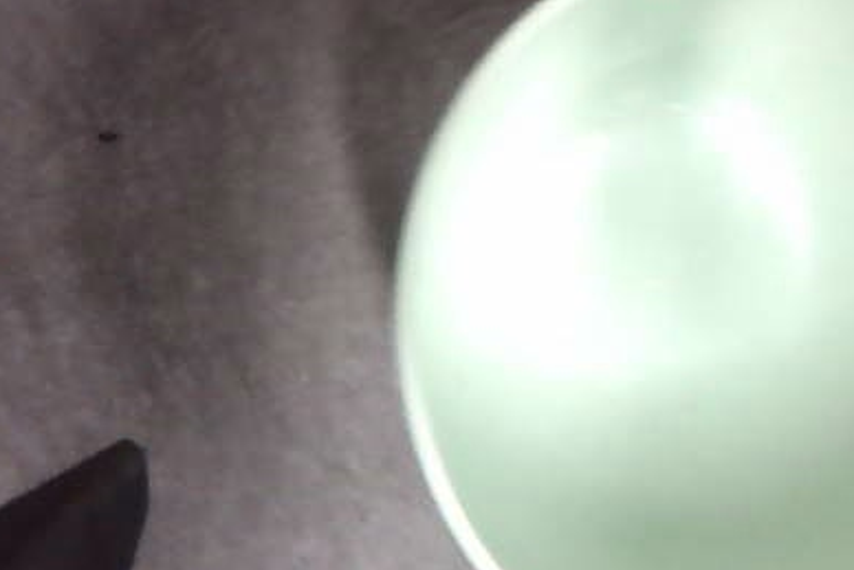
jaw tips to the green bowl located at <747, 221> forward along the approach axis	0.118 meters
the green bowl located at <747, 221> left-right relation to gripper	Right
